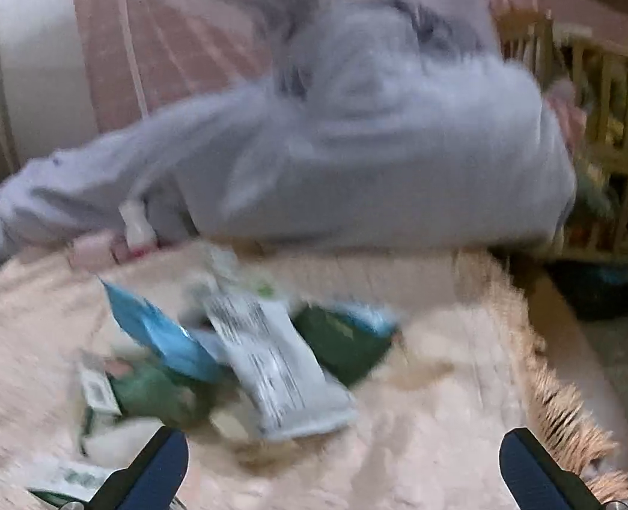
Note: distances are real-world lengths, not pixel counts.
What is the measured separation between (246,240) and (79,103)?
1.60m

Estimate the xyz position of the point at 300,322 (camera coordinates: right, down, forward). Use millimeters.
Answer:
(-12, 57, 309)

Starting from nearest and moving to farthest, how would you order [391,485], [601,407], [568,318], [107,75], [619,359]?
[391,485], [601,407], [568,318], [619,359], [107,75]

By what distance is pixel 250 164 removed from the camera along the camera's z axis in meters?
0.40

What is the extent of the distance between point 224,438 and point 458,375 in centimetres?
17.8

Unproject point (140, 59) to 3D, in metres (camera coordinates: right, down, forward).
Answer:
(-0.737, -0.866, 1.298)

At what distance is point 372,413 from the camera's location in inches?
9.15

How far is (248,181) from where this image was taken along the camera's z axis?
399 mm

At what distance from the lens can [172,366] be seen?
26.0cm

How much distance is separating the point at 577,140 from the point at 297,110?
336mm

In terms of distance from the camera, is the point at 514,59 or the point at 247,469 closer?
the point at 247,469

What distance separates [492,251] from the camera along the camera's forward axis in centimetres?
38.4

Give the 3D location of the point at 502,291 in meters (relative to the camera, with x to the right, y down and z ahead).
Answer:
(0.173, 0.029, 0.308)

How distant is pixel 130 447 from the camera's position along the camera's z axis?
0.21 meters

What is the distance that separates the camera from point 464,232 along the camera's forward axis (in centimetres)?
34.1

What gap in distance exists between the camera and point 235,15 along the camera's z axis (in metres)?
0.51

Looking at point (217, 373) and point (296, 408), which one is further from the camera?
point (217, 373)

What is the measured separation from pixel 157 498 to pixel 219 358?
8.00 inches

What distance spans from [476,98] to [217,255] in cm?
32.2

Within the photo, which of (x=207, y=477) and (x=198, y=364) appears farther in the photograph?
(x=198, y=364)

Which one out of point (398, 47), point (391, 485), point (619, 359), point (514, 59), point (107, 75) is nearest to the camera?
point (391, 485)

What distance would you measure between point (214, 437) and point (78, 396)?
18.2 centimetres

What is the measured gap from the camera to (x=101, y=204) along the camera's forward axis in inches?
22.42
